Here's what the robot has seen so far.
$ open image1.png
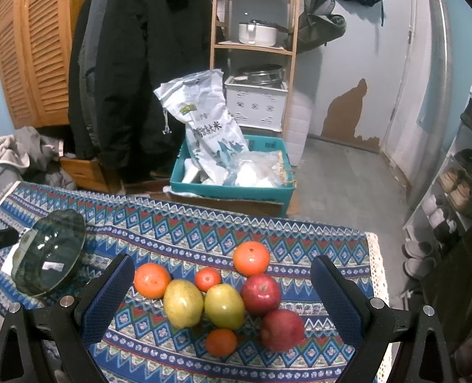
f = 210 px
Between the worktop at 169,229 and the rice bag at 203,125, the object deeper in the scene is the rice bag.
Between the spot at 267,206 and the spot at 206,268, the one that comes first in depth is the spot at 206,268.
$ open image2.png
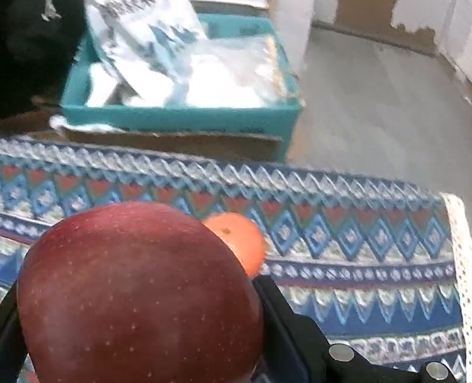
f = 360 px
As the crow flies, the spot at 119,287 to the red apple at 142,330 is 1.0cm.
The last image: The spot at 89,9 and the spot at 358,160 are 80.6cm apart.
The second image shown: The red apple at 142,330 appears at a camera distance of 6.8cm.
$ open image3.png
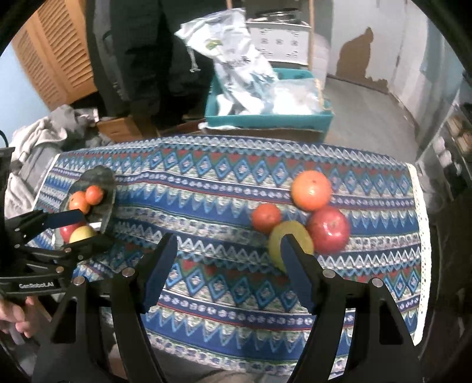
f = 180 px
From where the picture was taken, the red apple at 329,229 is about 21.5cm away.
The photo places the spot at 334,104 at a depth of 95.5cm.
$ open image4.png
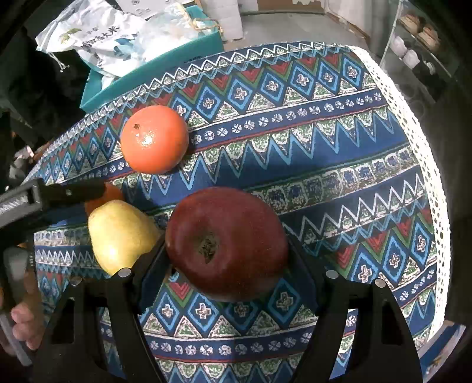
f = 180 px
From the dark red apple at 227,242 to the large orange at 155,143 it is 10.0cm.
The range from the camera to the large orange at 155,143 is 13.5cm.
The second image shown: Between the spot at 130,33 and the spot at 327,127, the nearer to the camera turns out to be the spot at 130,33.
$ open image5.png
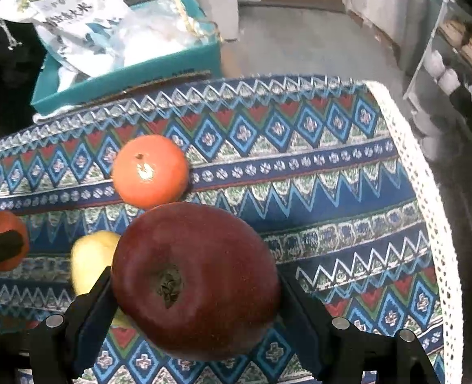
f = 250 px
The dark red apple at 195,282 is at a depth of 8.0cm.
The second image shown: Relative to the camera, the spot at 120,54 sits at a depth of 50.4cm.
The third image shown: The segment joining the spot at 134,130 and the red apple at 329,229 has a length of 93.9cm.
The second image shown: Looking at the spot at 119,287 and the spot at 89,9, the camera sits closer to the spot at 119,287.
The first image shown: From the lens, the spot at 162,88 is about 50.7cm away.
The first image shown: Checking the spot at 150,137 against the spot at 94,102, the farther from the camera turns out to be the spot at 150,137.
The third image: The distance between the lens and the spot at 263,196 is 30.9cm.
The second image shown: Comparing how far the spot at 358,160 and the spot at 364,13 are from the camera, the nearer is the spot at 358,160.
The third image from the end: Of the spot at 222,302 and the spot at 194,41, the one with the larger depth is the spot at 194,41.
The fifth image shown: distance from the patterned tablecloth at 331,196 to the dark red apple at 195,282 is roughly 18.1cm
